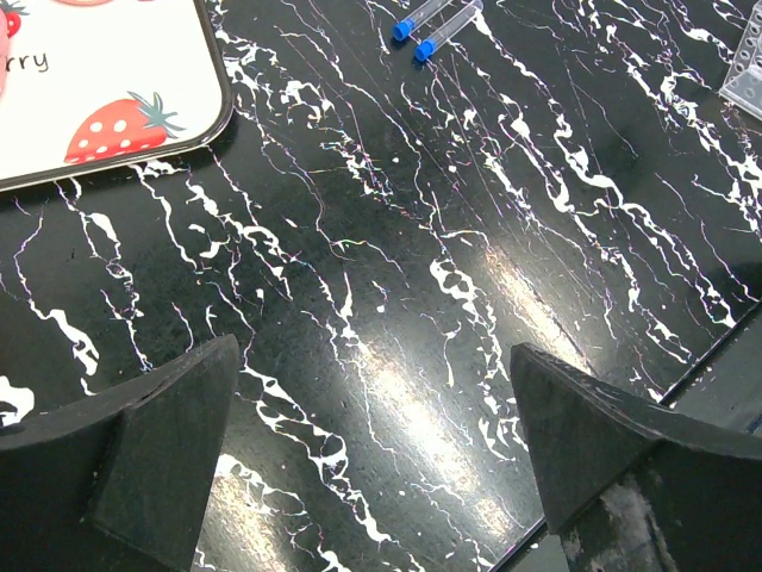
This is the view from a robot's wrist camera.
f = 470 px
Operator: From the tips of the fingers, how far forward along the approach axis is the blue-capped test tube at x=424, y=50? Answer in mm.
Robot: 337mm
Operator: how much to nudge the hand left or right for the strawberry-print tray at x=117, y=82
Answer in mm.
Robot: left 205mm
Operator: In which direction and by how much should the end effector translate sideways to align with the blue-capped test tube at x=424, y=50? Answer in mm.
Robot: right 36mm
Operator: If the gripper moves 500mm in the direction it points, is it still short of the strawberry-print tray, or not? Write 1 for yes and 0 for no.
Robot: 0
